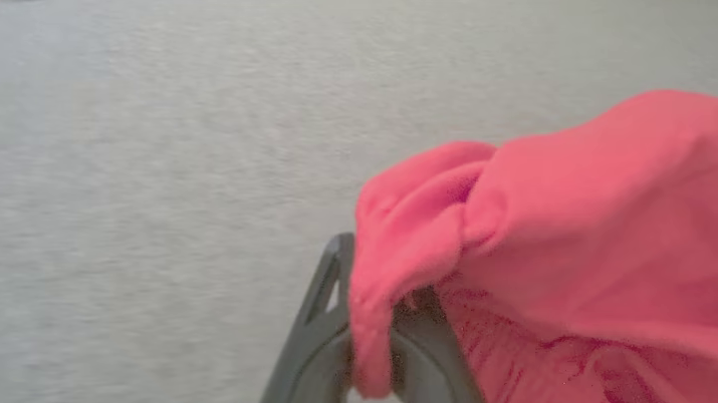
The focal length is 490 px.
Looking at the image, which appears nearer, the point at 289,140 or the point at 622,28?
the point at 289,140

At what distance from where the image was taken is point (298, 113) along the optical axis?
0.741ft

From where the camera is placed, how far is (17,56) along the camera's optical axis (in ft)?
0.781

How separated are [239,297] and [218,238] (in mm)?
25

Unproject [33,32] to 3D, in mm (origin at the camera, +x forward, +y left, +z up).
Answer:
(256, 170, 89)

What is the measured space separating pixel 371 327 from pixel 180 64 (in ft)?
0.689

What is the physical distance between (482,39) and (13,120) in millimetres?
245

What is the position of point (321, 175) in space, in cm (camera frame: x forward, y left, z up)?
(20.1, 1.5, 1.0)

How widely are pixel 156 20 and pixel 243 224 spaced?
16.2 cm

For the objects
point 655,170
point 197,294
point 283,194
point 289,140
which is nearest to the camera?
point 655,170

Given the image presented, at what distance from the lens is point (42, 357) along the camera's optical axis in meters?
0.144

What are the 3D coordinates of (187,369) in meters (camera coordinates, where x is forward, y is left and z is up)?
(0.146, 0.051, -0.050)

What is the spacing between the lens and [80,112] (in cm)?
21.3

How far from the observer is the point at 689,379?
0.358ft

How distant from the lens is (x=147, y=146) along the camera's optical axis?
202mm

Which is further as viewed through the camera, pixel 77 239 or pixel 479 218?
pixel 77 239

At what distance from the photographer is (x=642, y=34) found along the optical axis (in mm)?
327

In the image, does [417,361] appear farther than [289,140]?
No

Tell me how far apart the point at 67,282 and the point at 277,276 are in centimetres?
6.8

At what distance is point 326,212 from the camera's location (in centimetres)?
18.9

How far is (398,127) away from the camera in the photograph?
0.226 metres

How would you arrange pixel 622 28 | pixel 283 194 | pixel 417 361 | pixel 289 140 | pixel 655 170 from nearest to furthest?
pixel 417 361, pixel 655 170, pixel 283 194, pixel 289 140, pixel 622 28

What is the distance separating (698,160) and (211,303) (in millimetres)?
139
